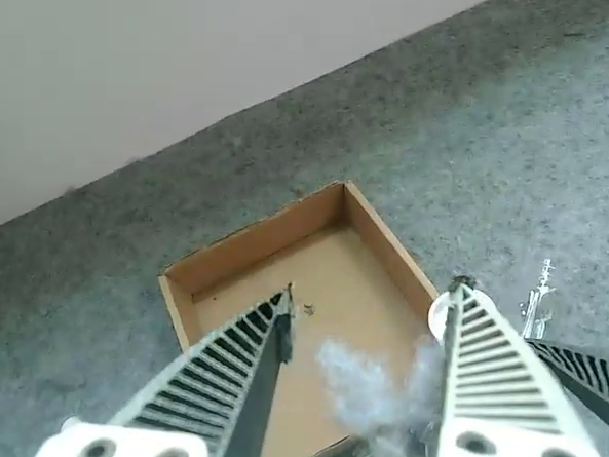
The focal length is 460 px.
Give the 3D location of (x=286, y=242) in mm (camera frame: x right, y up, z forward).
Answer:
(-13, -10, 332)

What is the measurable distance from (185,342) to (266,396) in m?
0.186

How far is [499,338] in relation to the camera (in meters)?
0.099

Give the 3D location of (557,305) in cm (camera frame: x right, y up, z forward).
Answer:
(15.5, -4.7, 28.6)

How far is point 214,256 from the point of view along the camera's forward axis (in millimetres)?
315

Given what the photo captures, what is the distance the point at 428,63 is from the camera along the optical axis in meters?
0.401

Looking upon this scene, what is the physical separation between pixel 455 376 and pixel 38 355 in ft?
1.063

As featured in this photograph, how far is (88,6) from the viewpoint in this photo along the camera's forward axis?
337mm

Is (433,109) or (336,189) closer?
(336,189)

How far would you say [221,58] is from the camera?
0.420 metres

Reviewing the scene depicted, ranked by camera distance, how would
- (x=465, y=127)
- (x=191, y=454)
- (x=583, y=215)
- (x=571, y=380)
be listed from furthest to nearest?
1. (x=465, y=127)
2. (x=583, y=215)
3. (x=571, y=380)
4. (x=191, y=454)

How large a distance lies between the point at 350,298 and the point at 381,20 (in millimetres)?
269

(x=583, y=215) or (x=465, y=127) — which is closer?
(x=583, y=215)

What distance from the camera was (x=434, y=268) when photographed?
0.310 m

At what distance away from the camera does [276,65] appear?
0.446 m

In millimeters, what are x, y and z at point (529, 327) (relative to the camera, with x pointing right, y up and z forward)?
(136, -60, 282)

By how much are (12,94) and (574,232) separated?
1.373ft

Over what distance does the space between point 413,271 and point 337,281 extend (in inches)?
2.45

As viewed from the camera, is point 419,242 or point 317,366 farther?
point 419,242

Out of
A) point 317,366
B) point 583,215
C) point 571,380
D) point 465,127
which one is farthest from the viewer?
point 465,127

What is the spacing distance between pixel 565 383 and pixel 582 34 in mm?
353

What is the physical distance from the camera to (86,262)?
356 mm

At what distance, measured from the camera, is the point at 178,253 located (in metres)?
0.347
